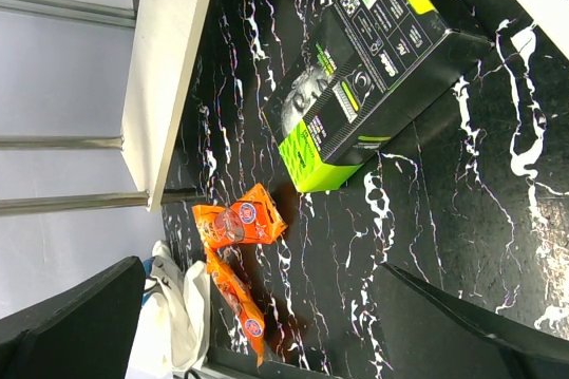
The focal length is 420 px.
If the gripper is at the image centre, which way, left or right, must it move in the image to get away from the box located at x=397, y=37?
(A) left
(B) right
A
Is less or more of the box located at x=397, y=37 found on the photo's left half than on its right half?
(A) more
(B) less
B
